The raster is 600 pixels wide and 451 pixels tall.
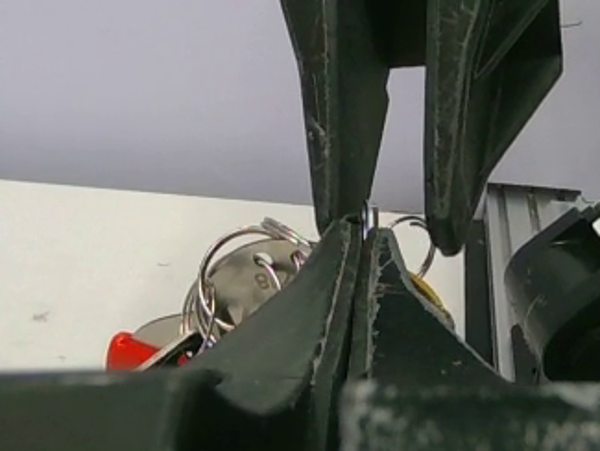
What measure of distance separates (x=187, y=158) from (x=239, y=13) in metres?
0.166

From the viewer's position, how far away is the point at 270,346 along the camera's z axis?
3.45 inches

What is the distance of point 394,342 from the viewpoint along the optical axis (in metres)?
0.087

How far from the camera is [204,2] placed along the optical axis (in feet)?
2.171

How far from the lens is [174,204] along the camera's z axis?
2.299 feet

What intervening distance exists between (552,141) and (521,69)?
0.515 metres

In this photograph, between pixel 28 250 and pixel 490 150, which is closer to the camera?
pixel 490 150

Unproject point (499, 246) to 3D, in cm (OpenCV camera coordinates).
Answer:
(17.8, 1.9, 63.6)

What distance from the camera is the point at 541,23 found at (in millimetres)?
182

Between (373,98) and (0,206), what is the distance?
1.944 ft

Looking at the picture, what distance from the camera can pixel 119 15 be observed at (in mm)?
685

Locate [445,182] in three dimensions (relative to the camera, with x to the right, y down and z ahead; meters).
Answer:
(0.030, -0.009, 0.149)

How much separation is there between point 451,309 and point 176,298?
0.704 ft

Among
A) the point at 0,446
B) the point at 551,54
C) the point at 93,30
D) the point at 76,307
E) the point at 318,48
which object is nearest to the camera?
the point at 0,446

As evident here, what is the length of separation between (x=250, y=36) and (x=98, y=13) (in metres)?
0.144

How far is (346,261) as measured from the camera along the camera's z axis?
12.0 centimetres

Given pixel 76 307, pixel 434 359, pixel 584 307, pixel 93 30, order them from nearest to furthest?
1. pixel 434 359
2. pixel 584 307
3. pixel 76 307
4. pixel 93 30

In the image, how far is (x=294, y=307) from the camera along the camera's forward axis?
100 millimetres

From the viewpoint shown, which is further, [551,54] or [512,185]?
[512,185]

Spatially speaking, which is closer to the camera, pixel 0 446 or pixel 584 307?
pixel 0 446

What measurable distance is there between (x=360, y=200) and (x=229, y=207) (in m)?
0.526

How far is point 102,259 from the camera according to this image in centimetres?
63.2

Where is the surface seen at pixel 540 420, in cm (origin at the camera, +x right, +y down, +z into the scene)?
(1.1, 0.9, 3.2)
